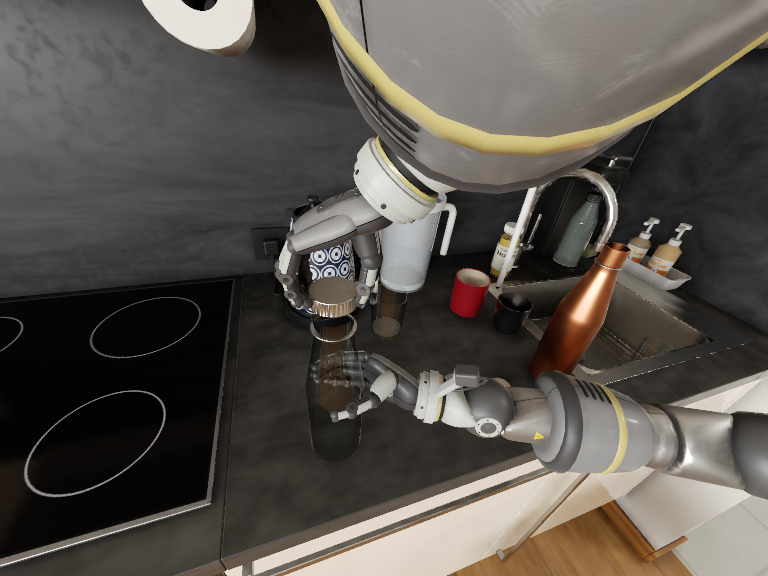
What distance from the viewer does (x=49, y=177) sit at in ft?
1.84

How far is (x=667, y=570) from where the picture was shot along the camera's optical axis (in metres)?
1.09

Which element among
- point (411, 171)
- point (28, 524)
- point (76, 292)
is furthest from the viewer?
point (76, 292)

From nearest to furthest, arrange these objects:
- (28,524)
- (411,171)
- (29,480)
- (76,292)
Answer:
(411,171) → (28,524) → (29,480) → (76,292)

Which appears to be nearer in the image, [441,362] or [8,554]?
[8,554]

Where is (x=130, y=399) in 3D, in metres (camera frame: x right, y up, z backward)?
(-0.392, -0.173, -0.474)

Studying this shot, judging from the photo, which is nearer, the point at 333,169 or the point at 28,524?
the point at 28,524

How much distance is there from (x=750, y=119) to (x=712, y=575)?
4.899 feet

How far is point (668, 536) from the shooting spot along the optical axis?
40.44 inches

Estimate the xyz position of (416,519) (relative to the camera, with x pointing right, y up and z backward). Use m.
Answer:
(0.046, -0.329, -0.435)

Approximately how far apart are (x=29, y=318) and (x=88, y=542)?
19.75 inches

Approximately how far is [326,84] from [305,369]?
0.56 metres

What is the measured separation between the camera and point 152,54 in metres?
0.52

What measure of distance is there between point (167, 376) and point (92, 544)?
0.742 feet

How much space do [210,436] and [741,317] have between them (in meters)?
1.23

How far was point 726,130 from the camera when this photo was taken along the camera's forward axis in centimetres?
77.9

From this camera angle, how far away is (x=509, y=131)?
0.06 metres

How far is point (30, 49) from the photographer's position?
1.548 feet

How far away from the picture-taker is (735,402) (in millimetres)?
829

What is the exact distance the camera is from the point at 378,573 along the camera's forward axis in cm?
65.4

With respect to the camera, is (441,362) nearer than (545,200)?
Yes

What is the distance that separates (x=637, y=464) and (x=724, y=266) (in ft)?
2.68

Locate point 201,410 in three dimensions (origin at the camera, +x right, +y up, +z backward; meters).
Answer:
(-0.279, -0.187, -0.468)
